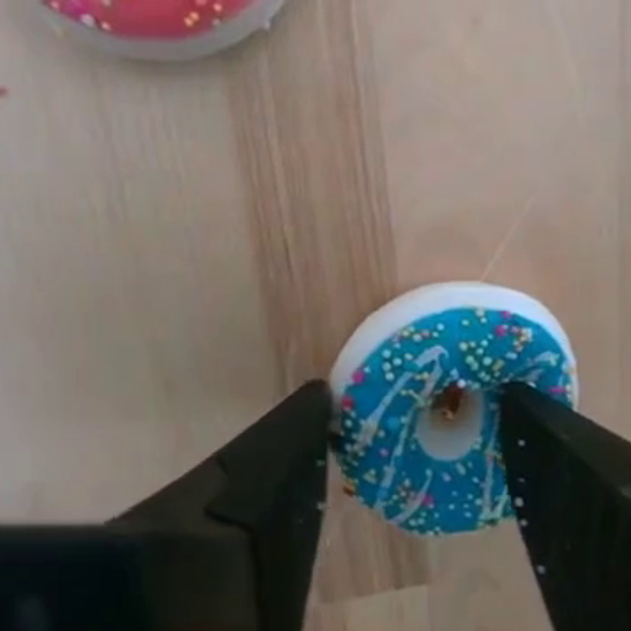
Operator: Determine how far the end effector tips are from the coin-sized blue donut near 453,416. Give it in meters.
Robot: 0.008 m
